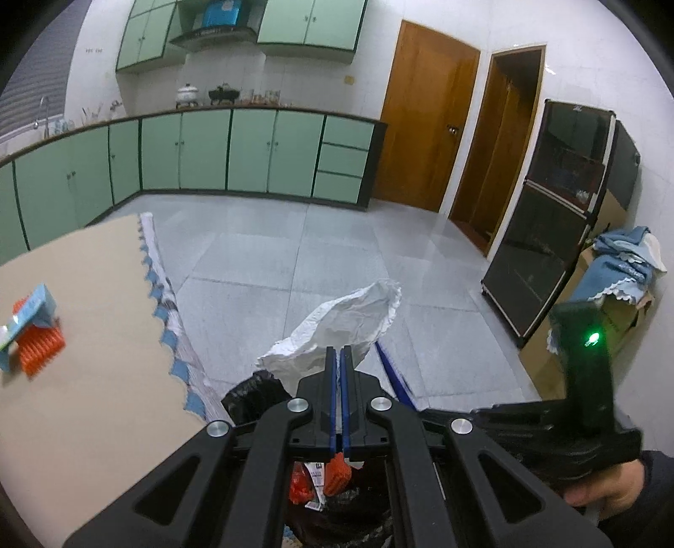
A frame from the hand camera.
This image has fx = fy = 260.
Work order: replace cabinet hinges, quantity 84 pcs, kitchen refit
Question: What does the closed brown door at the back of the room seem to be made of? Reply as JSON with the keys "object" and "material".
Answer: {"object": "brown door", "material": "wood"}

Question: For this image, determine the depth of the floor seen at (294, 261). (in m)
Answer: roughly 1.28 m

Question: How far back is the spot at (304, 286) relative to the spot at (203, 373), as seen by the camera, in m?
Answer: roughly 0.95 m

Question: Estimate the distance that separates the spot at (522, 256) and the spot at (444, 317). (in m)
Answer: roughly 0.52 m

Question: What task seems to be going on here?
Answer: Putting rubbish into a bag

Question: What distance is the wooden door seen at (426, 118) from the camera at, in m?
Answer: roughly 1.99 m

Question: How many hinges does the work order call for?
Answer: 84 pcs

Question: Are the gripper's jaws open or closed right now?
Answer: The jaws look closed, or very nearly so, with their tips close together.

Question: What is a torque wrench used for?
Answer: It is used to tighten a bolt or nut to a set amount of torque.

